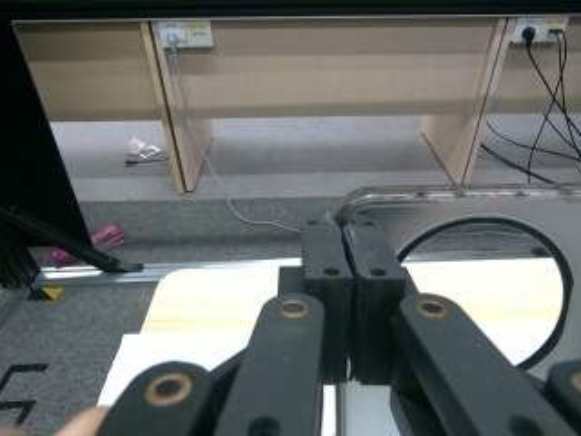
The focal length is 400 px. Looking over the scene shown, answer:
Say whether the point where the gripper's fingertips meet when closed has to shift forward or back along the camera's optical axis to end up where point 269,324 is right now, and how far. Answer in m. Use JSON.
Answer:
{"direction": "back", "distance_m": 0.046}

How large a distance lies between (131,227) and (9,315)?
489 millimetres

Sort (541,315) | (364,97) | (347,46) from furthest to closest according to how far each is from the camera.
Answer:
(364,97)
(347,46)
(541,315)

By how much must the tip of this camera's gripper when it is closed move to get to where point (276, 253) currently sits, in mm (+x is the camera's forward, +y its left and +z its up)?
(1289, 60, -118)

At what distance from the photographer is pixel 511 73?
1396 mm

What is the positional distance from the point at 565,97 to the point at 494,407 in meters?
1.775

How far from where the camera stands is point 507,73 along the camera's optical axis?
1.398 meters

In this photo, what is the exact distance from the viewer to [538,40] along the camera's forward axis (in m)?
1.303

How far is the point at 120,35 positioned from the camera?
1350mm

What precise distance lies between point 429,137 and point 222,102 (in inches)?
42.75

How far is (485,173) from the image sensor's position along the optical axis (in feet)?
5.689

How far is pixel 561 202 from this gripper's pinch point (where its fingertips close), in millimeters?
75

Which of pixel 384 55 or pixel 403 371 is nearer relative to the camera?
pixel 403 371

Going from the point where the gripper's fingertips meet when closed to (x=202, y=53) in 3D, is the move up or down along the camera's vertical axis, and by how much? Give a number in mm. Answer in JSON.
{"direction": "up", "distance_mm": 591}

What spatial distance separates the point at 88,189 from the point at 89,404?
3.520 feet

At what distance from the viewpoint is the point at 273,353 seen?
0.197ft

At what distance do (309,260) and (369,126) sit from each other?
226.4 centimetres

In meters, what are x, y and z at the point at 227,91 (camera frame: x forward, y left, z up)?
(1.494, 0.234, 0.476)

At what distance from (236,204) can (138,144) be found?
0.782 meters

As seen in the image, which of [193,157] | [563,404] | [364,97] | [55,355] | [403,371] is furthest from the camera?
[193,157]

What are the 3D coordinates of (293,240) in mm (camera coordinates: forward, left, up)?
(1460, -12, -84)

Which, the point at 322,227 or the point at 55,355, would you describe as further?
the point at 55,355

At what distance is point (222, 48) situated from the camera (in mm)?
1394

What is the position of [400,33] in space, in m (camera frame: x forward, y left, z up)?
(1.349, -0.382, 0.640)

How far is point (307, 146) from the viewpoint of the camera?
6.799 feet

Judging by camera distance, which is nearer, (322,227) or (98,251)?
(322,227)

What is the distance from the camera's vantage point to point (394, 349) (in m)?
0.077
